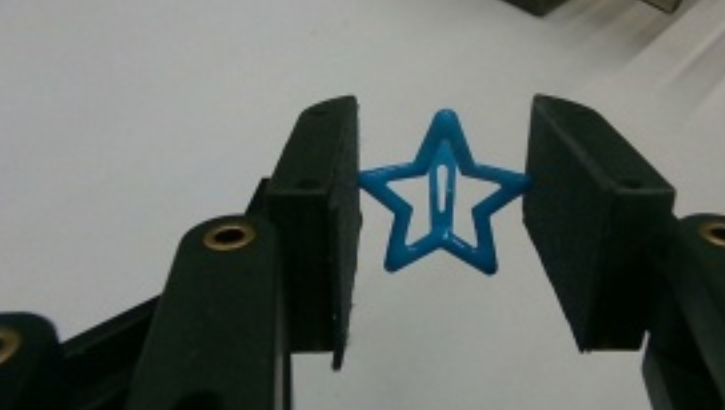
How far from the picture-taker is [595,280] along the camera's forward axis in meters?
0.071

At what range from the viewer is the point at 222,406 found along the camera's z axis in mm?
50

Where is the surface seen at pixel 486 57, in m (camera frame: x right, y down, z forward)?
(0.068, -0.081, 0.309)

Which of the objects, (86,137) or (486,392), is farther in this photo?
(86,137)

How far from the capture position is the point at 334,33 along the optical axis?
0.329 meters

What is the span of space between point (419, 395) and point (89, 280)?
13.3 cm

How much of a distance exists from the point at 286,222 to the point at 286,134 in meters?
0.203

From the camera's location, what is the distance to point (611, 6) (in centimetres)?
33.6

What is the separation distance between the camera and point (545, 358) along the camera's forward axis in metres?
0.198

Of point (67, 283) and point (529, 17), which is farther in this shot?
point (529, 17)

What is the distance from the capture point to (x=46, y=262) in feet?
0.777

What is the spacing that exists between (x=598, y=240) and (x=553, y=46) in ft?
0.892

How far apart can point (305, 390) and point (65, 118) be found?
19.1 centimetres

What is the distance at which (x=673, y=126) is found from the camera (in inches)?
10.49

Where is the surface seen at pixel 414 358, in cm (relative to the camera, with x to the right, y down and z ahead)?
(1.8, 5.2, 20.1)

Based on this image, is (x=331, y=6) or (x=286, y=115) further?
(x=331, y=6)

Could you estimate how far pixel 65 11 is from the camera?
0.358 metres
